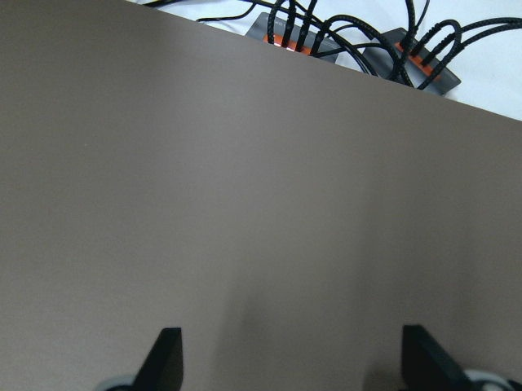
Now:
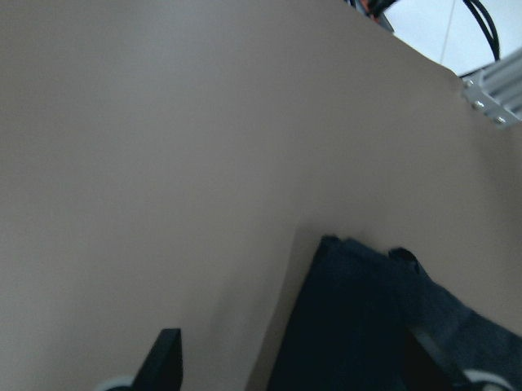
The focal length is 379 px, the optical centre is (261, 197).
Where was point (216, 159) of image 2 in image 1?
[237, 259]
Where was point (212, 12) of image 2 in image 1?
[210, 81]
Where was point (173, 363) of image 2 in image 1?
on the gripper
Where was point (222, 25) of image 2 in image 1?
[223, 94]
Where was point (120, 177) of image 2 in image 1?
[127, 307]
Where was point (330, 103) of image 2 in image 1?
[363, 159]
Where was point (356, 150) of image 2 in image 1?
[404, 211]
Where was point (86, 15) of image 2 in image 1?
[71, 117]
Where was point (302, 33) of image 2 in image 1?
[316, 82]
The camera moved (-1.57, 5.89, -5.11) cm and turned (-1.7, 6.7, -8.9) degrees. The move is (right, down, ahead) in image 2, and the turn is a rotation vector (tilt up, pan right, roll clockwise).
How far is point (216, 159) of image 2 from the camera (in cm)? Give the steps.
In image 1: (237, 259)
Lens distortion: small
Corrected for the turn = (237, 259) rotated by (1.7, -6.7, 8.9) degrees = (184, 240)
Parallax in y = 240 - 159 = 81 px
Pixels from centre = 240 - 197 = 43 px
Depth = (focal length * move down - pixels from centre * move ahead) / parallax = (379 * 5.89 - 43 * (-5.11)) / 81 = (2232.31 - (-219.73)) / 81 = 2452.04 / 81 = 30.3 cm
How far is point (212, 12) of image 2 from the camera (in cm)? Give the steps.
In image 1: (210, 81)
Lens distortion: small
Corrected for the turn = (210, 81) rotated by (1.7, -6.7, 8.9) degrees = (184, 56)
Parallax in y = 56 - 12 = 44 px
Pixels from centre = 56 - 197 = -141 px
Depth = (focal length * move down - pixels from centre * move ahead) / parallax = (379 * 5.89 - (-141) * (-5.11)) / 44 = (2232.31 - 720.51) / 44 = 1511.8 / 44 = 34.4 cm
